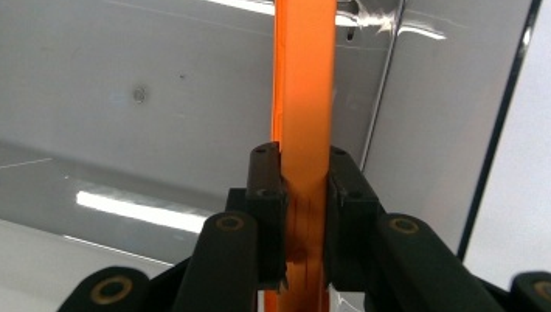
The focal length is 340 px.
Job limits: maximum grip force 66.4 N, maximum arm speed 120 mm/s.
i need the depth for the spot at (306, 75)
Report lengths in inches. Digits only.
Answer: 3.0
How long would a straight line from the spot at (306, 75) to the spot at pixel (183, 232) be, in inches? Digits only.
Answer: 4.8
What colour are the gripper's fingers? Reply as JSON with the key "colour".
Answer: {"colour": "black"}
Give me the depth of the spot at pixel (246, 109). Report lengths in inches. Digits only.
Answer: 6.3
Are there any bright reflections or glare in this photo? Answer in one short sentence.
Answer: Yes, bright white streaks of light show on the shiny grey surface.
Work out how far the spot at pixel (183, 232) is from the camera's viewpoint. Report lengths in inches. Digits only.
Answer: 6.7
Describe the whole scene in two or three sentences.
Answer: A black two-fingered gripper reaches up from the bottom of the photo, with a long, upright orange object between its fingers. Behind it is a shiny grey surface with bright streaks of light and a few small marks. A dark slanted line runs down the right side, with a paler area beyond it.
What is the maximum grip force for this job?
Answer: 66.4 N
